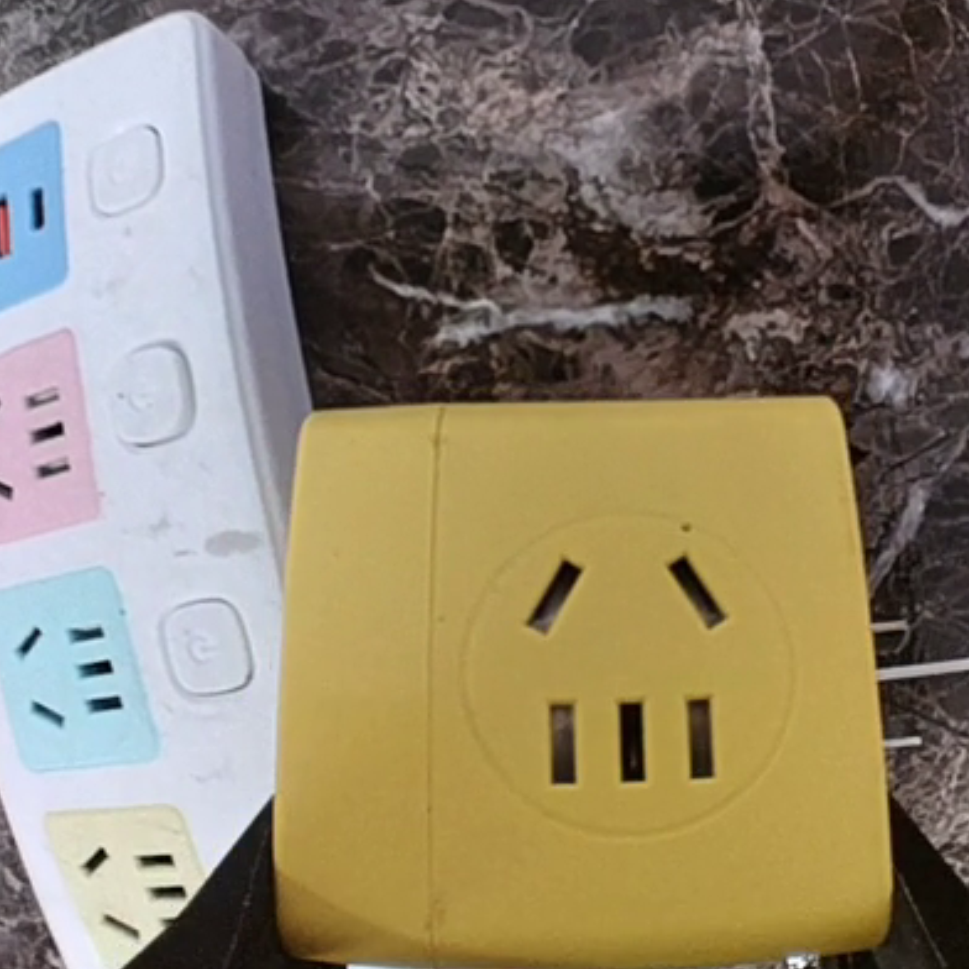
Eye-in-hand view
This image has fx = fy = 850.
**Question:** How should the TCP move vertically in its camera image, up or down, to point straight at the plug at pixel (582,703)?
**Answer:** Up

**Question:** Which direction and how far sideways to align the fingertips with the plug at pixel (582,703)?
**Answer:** Left 0.1in

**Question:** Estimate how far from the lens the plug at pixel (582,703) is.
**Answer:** 2.9in

